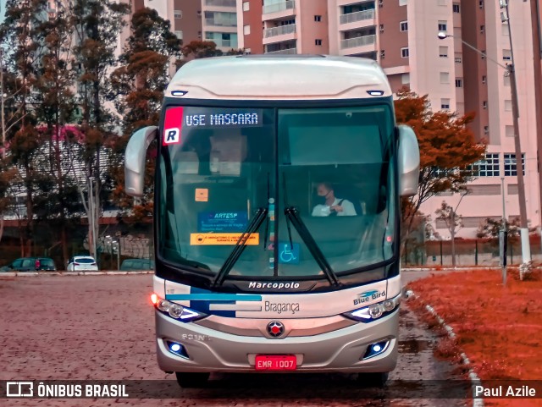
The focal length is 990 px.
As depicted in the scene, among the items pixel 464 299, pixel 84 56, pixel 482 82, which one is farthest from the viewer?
pixel 482 82

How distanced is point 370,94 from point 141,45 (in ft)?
171

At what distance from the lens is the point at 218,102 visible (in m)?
9.93

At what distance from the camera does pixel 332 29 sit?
246ft

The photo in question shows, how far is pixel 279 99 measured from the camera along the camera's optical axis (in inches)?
390

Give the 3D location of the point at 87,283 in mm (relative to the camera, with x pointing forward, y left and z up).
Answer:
(34469, 6401, -2809)

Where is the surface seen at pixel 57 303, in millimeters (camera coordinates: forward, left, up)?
(24422, 5290, -2472)

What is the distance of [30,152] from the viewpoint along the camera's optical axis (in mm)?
58531

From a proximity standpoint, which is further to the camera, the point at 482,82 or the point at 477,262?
the point at 482,82

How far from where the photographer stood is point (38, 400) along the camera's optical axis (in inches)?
394

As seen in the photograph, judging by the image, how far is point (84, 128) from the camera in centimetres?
5859

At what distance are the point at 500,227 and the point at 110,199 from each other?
24.9m

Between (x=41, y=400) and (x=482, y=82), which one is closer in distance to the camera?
(x=41, y=400)

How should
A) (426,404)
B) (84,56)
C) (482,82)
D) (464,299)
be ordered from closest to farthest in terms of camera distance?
1. (426,404)
2. (464,299)
3. (84,56)
4. (482,82)

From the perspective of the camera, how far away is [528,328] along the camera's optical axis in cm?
1447

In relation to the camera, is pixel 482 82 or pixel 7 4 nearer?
pixel 7 4

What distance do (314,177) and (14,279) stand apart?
3131cm

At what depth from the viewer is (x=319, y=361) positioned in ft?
30.5

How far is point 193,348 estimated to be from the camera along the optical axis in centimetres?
941

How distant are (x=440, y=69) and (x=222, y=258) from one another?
6370 centimetres

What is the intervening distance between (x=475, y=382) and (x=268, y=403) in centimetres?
215

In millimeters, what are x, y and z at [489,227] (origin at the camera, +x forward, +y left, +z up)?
(68188, -15062, -1638)

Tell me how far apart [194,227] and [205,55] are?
51.7m
